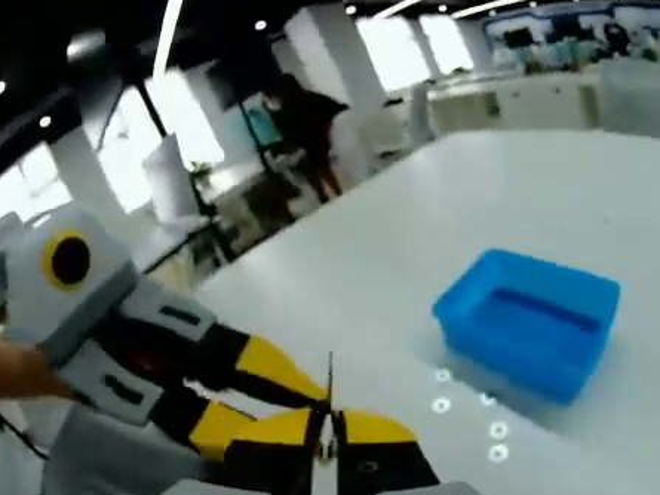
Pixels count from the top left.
the spot at (154, 474) camera range = 20.3 centimeters
farther one between the spot at (106, 285) and the spot at (472, 420) = the spot at (472, 420)
larger camera distance the spot at (481, 165) or the spot at (152, 68) = the spot at (152, 68)
